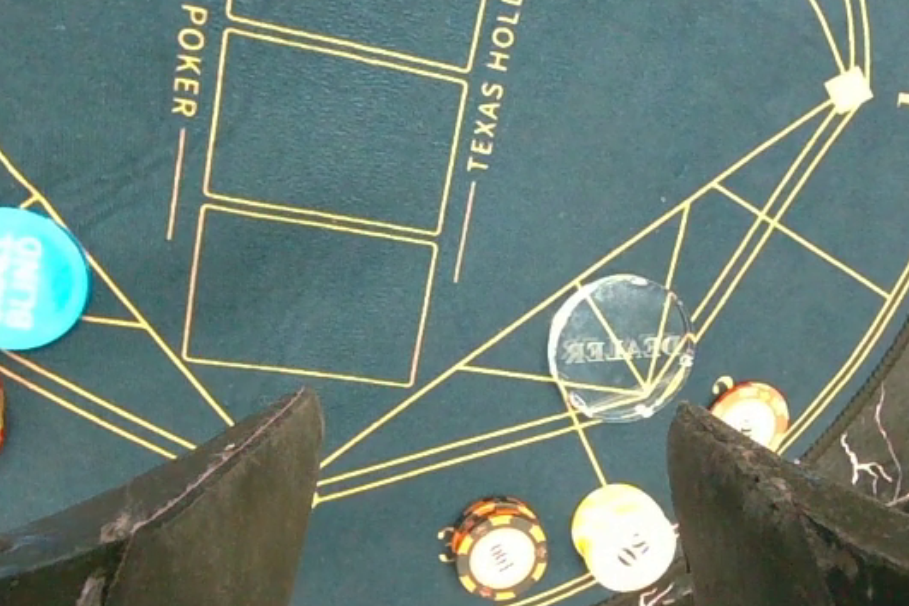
The side offset from the fingertips to the blue disc works out to 168mm to the left.
In the pointing direction, the distance still to close between the jaws and the blue disc is 94mm.
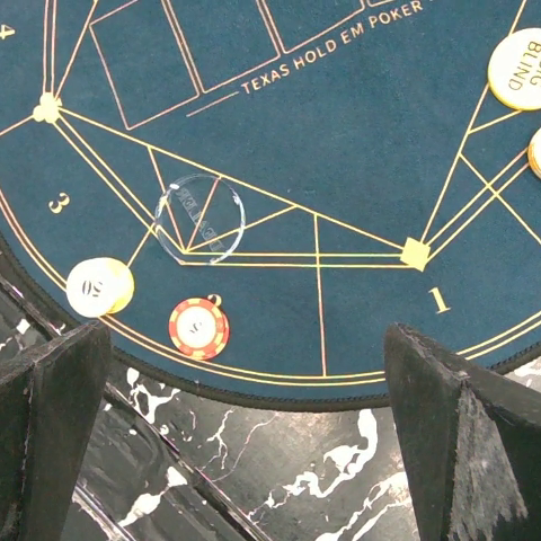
The side offset from the fingertips to the white chip located at (532, 68) works out to 174mm to the right.
In the pointing direction, the distance still to close between the jaws and the white chip located at (532, 68) is 207mm.
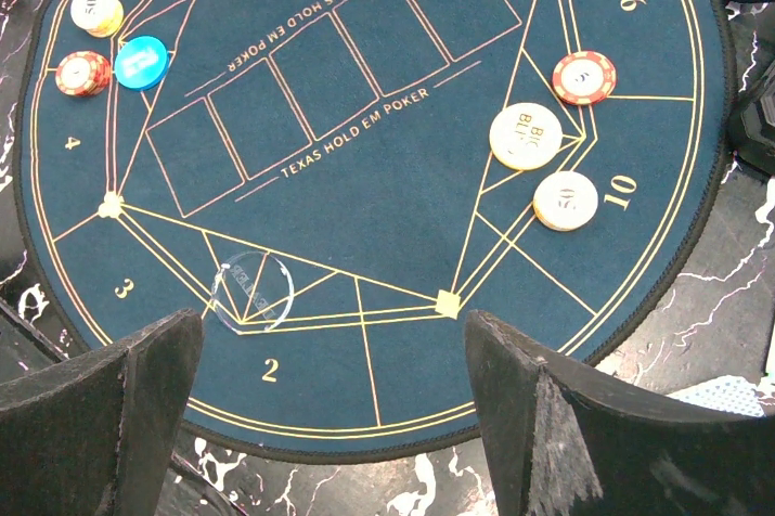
The side offset from the fingertips to the white chip located at (527, 134) works out to 136mm to the right.
In the pointing direction, the distance still to close between the jaws and the white chip located at (527, 134) is 206mm.
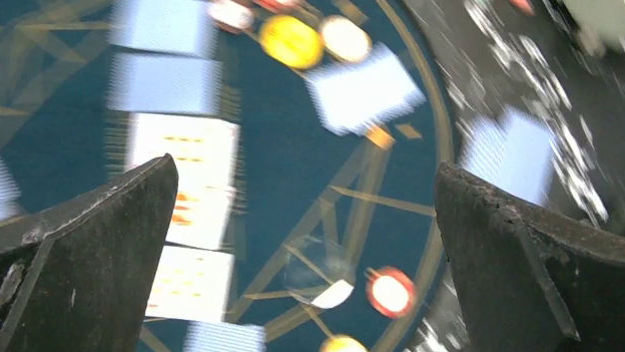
The side offset from the fingertips to the yellow big-blind button located at (290, 41) works out to 17mm to the left.
In the pointing direction, the distance still to close between the jaws and the yellow big-blind button located at (290, 41) is 279mm.
